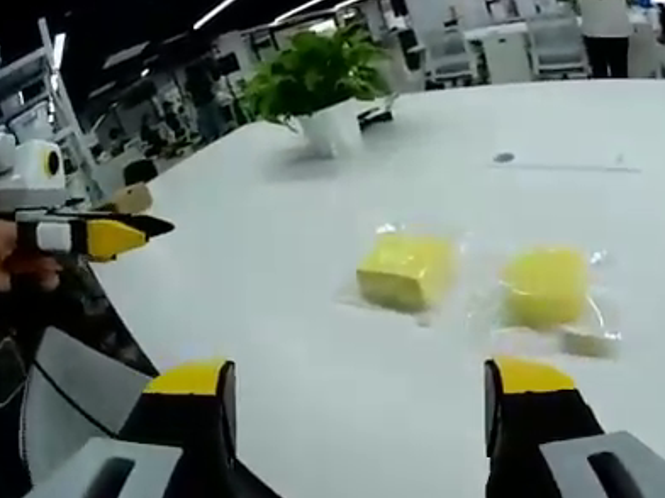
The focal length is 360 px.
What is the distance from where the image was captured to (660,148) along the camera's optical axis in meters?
0.396

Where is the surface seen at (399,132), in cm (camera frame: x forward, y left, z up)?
(88.4, -17.3, 30.1)

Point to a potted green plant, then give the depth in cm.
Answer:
(319,83), 75.9 cm

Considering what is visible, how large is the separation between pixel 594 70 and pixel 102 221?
3.041 m

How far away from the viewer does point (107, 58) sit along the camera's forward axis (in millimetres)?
4188

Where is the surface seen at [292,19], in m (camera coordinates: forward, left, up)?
(5.004, 0.728, 3.752)

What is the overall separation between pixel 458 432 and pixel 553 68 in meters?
3.160

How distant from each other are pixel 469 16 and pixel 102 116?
5.956m

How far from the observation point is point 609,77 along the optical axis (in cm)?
189.4

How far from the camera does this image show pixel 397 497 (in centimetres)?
21.4

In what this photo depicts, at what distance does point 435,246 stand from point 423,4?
220.50 inches

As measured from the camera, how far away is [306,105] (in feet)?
2.628

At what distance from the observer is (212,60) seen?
5111mm

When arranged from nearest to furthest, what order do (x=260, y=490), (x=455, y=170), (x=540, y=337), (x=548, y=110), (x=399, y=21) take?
1. (x=260, y=490)
2. (x=540, y=337)
3. (x=455, y=170)
4. (x=548, y=110)
5. (x=399, y=21)

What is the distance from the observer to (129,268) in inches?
30.00

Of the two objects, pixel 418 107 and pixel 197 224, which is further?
pixel 418 107

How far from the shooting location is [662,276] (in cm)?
24.6

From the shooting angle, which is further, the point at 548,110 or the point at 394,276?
the point at 548,110

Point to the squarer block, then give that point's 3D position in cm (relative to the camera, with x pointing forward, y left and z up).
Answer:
(404,270), at (36.6, -7.4, -2.3)
